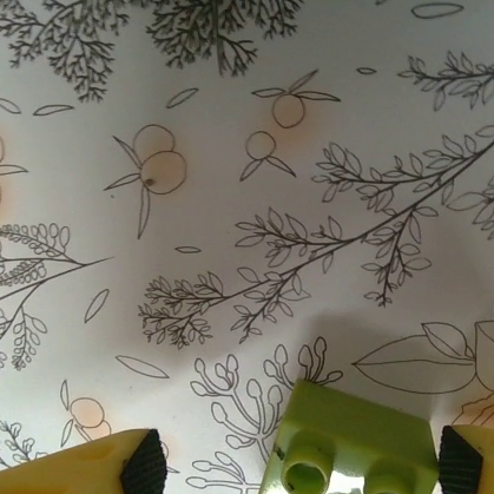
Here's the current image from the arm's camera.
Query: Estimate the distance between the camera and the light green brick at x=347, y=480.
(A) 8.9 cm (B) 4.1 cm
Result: A
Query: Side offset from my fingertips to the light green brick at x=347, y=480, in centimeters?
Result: right: 0.8 cm
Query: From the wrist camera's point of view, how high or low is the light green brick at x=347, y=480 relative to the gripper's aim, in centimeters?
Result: down: 0.2 cm
